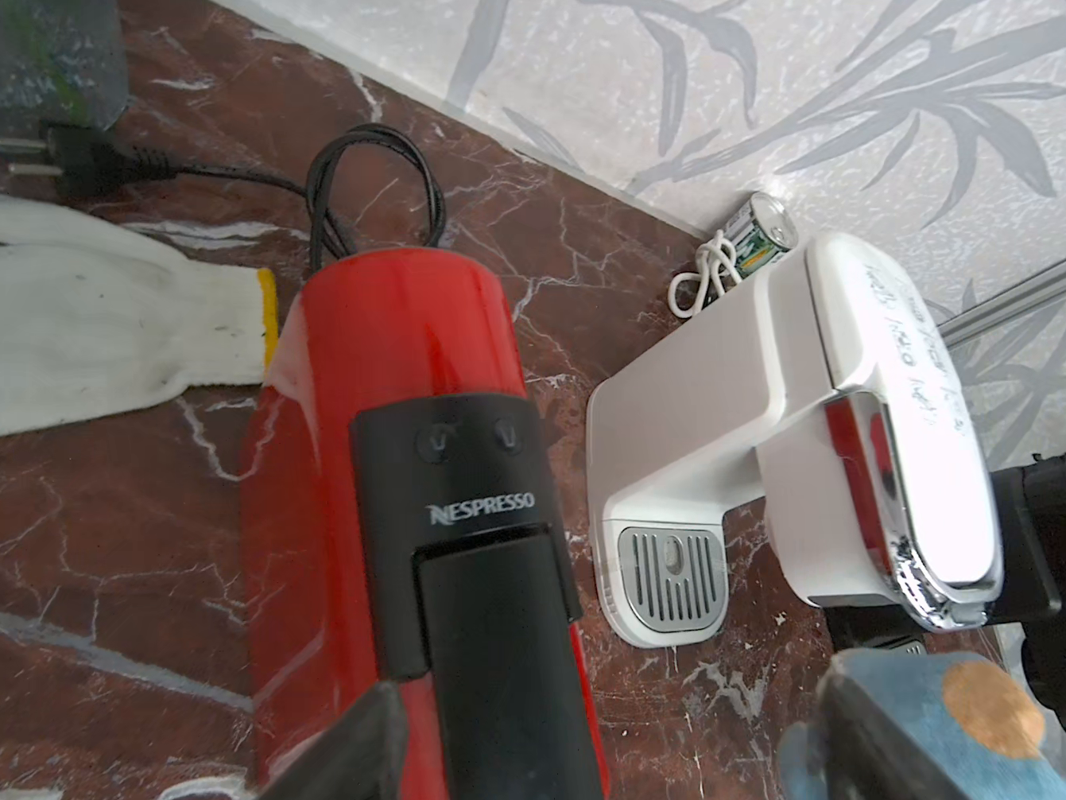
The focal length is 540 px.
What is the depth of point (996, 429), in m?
0.82
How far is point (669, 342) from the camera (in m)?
0.38
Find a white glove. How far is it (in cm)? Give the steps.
Position in the image: (35, 343)
Endpoints: (16, 197), (73, 421)
Apparent size = √((73 - 16)² + (421 - 197)²) = 231 px
True size ≈ 11.7 cm
Distance from the camera = focal length · true size / apparent size = 540 · 11.7 / 231 = 27.4 cm
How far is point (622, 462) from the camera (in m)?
0.39
